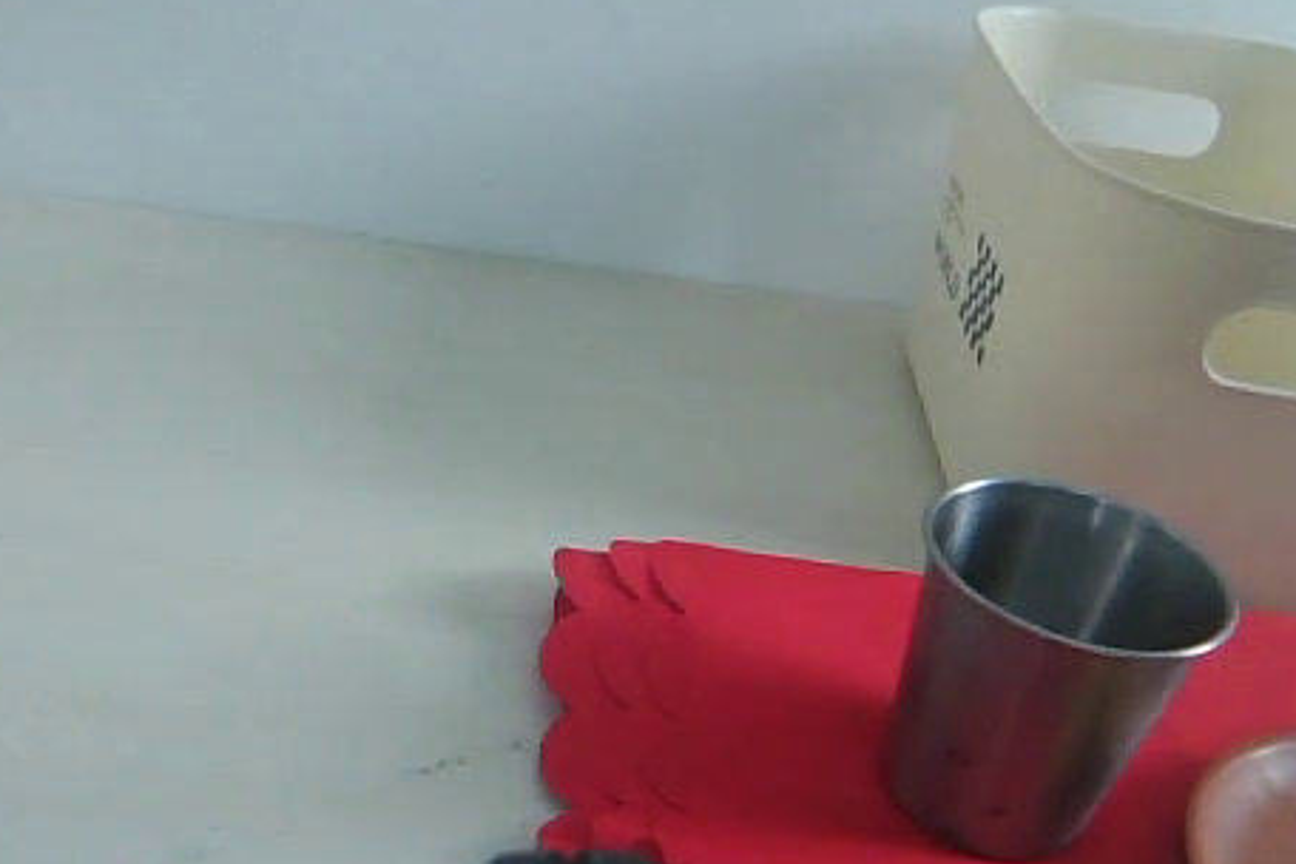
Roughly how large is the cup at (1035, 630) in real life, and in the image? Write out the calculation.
True span: about 9.6 cm
Edges: (904, 806), (1129, 506)
Span in the image = sqrt((1129 - 904)^2 + (806 - 506)^2) = 375 px
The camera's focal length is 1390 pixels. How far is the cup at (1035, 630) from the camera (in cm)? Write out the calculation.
Depth = focal length * true span / span in the image = 1390 * 9.6 / 375 = 35.6 cm
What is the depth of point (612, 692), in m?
0.395
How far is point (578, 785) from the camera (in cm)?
36.3
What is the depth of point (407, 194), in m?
0.650
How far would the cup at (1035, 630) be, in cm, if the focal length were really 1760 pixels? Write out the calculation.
Depth = focal length * true span / span in the image = 1760 * 9.6 / 375 = 45.1 cm
